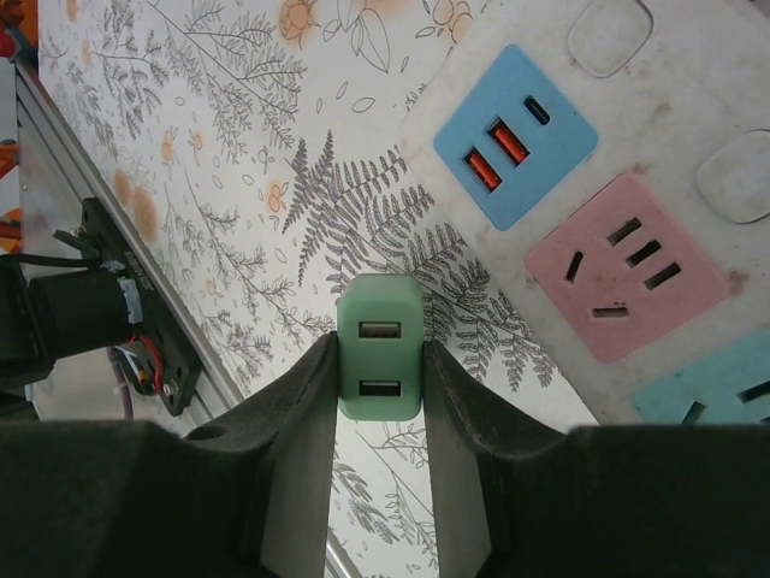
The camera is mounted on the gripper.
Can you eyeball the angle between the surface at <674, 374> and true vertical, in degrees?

89

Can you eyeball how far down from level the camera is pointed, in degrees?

46

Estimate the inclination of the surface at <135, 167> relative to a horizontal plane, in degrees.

0

